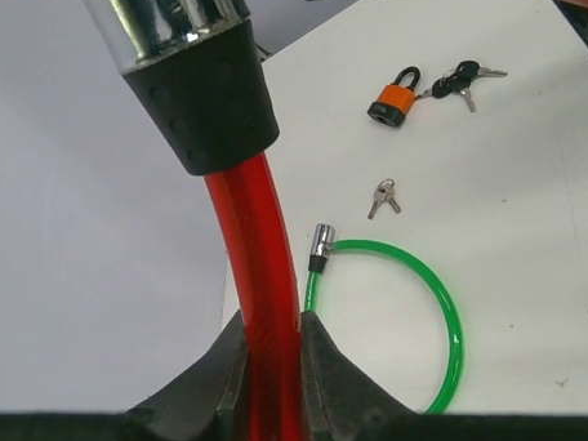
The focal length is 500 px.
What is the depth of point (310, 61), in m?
0.742
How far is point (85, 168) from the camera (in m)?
0.604
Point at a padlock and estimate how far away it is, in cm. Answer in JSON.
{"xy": [395, 101], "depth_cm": 57.7}
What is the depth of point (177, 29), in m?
0.077
